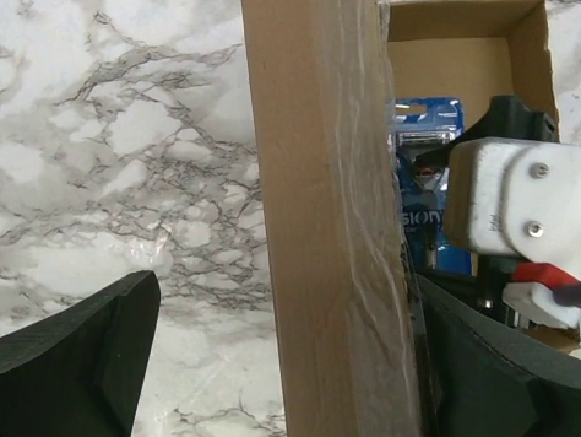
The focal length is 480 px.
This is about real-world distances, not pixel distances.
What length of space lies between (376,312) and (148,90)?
1.129 feet

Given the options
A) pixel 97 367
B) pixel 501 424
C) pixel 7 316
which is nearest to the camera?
pixel 501 424

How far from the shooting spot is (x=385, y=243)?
10.5 cm

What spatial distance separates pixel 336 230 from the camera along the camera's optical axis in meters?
0.105

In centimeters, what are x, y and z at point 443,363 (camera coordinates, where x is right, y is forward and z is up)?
(3.4, 10.5, -3.2)

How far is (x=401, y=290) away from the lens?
0.345 feet

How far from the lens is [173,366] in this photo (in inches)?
15.43

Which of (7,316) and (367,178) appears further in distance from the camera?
(7,316)

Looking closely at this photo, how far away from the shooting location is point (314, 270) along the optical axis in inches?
4.12

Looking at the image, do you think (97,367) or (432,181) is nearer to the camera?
(97,367)

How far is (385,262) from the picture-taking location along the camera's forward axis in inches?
4.13

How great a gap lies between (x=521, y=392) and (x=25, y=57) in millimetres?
437

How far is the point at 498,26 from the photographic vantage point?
0.389 metres

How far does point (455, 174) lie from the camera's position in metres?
0.182

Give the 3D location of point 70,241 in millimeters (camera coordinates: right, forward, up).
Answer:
(-178, 390, -18)

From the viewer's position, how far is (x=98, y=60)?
15.50 inches

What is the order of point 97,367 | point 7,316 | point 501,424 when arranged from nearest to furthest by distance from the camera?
1. point 501,424
2. point 97,367
3. point 7,316

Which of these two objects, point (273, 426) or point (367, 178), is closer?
point (367, 178)

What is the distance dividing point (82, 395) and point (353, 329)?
0.190 ft

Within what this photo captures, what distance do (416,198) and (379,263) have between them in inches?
11.60

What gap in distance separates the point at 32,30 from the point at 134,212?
0.559 feet

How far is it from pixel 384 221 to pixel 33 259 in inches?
14.38

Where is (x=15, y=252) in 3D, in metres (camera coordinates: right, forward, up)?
(-0.222, 0.388, -0.027)
